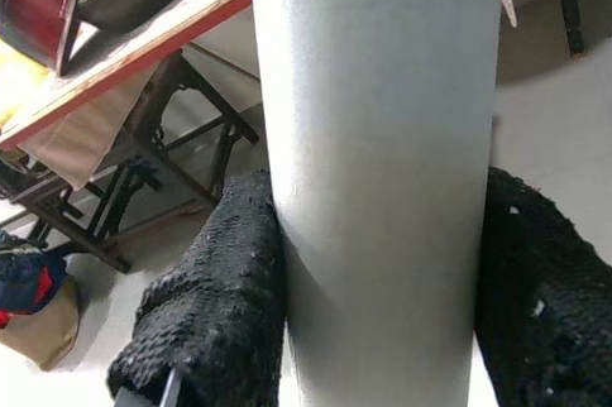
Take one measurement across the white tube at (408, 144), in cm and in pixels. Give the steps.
Actual size ≈ 3.1 cm
Edges: (267, 144), (489, 144)
Size in pixels = 489 - 267 = 222 px
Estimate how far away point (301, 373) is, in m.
0.092
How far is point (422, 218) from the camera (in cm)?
6.8
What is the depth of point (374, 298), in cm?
7.3
